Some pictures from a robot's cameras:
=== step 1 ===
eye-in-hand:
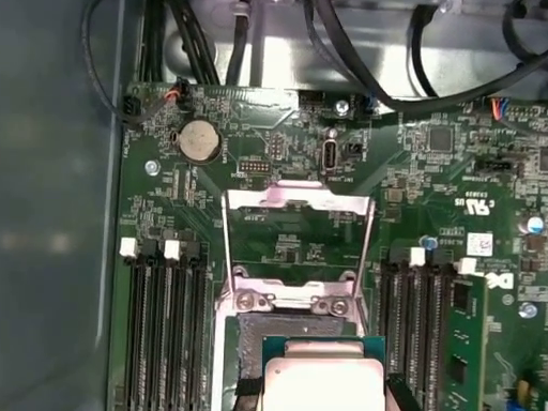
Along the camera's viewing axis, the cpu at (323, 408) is 14.3 cm out.
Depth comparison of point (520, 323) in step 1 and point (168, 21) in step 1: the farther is point (168, 21) in step 1.
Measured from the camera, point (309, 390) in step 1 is 14.4 cm away.
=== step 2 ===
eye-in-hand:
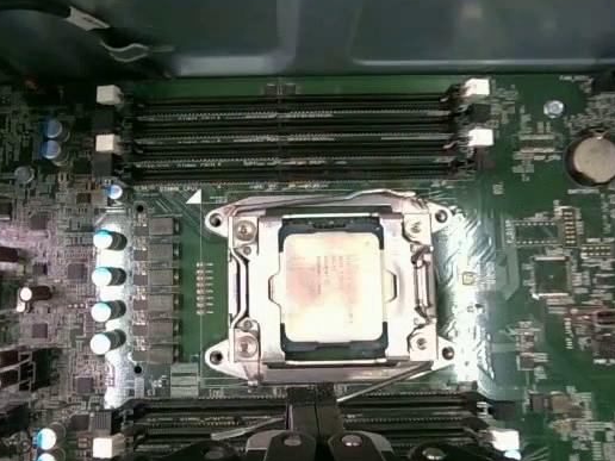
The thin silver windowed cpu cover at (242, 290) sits 18.9 cm from the camera.
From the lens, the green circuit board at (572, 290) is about 20.2 cm away.
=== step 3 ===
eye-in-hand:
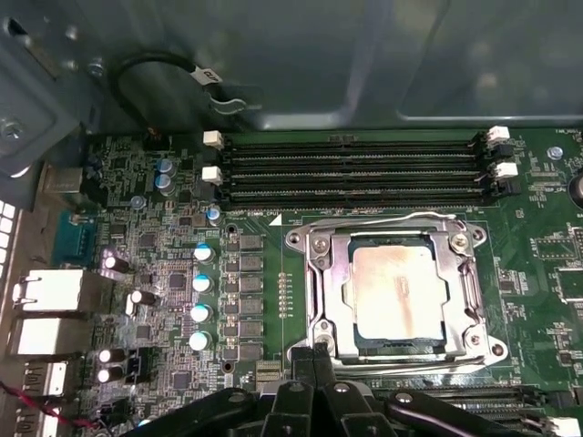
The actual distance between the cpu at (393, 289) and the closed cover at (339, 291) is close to 2.5 cm.
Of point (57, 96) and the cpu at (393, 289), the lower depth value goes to point (57, 96).
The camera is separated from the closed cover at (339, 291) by 17.0 cm.
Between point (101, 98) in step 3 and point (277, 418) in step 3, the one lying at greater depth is point (101, 98) in step 3.
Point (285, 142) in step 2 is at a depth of 19.7 cm.
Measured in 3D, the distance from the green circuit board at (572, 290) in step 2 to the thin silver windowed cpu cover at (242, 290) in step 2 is 13.7 cm.
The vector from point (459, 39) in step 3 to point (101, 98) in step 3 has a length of 15.7 cm.
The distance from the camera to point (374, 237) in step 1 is 21.3 cm.
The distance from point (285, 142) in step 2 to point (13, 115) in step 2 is 11.8 cm.
